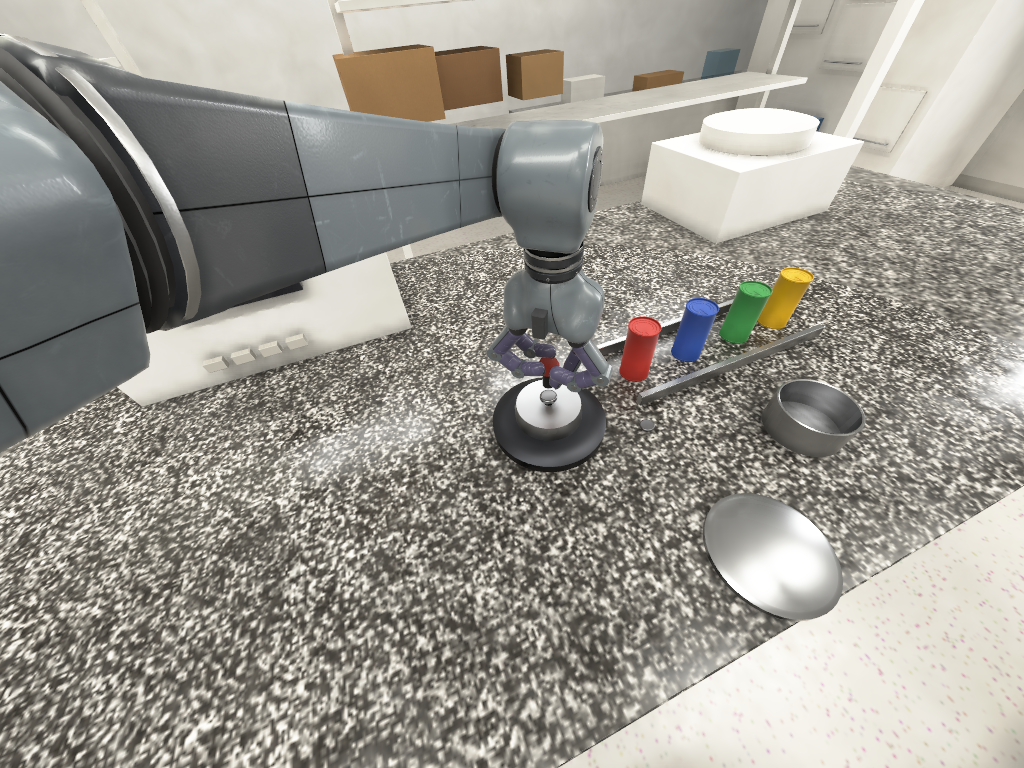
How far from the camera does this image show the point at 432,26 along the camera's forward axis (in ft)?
10.414

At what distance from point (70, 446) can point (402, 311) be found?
64.8cm

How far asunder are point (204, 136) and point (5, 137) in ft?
0.175

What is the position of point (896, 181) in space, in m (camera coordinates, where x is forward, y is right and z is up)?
(1.198, 1.284, 0.676)

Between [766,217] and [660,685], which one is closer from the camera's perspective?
[660,685]

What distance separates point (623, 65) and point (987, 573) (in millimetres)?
4972

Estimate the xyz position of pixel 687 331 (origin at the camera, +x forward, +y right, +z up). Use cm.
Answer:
(65.1, 31.9, 9.5)

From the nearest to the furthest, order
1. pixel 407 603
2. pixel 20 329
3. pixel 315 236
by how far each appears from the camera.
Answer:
pixel 20 329, pixel 315 236, pixel 407 603

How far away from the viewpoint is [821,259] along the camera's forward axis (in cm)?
90.6

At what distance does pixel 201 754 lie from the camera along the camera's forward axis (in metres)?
0.364

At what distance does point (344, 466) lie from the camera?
0.588 meters

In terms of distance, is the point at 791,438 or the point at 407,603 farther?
the point at 791,438

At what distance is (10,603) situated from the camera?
478mm

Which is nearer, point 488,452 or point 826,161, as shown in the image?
point 488,452

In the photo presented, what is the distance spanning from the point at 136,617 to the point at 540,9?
4.862 m

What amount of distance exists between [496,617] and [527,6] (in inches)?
187.49

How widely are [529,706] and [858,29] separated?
14.707 ft

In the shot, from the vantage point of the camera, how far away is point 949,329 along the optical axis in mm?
702

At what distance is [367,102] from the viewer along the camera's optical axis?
1736mm

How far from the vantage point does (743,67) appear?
445.3 cm

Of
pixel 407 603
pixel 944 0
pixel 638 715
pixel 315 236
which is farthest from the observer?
pixel 944 0

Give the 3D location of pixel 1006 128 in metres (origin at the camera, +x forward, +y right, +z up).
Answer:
(2.891, 3.986, 2.059)

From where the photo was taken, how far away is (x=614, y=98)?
2.440 meters
